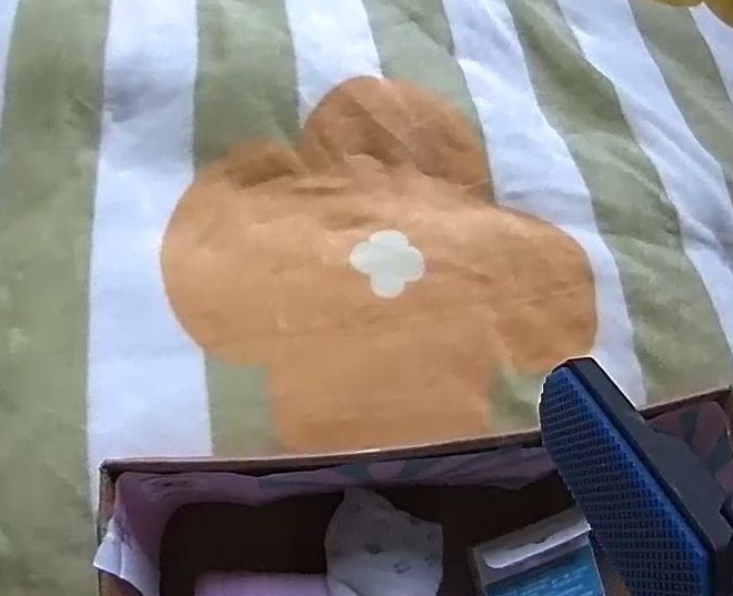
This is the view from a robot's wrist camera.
[INFO] the spot at (23, 343) range from camera: 39.2 centimetres
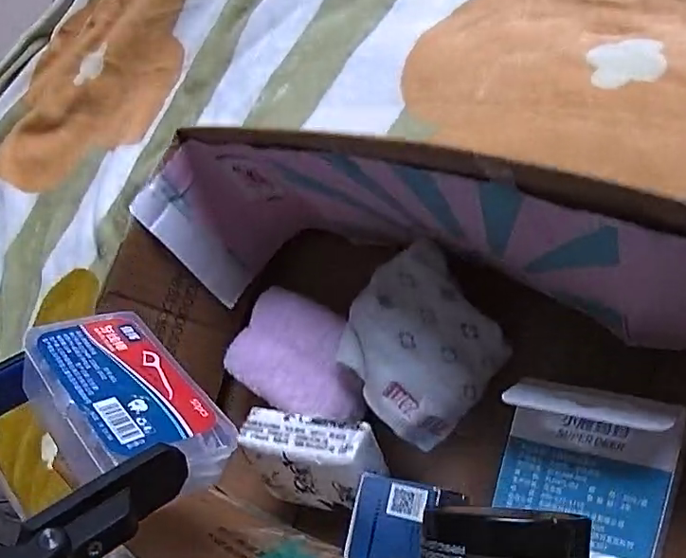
[INFO] the spot at (578, 333) range from camera: 21.5 centimetres
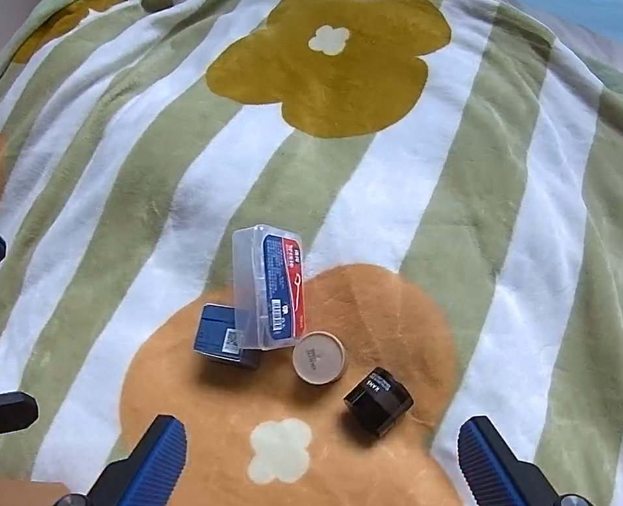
[INFO] the spot at (160, 150) range from camera: 34.3 centimetres
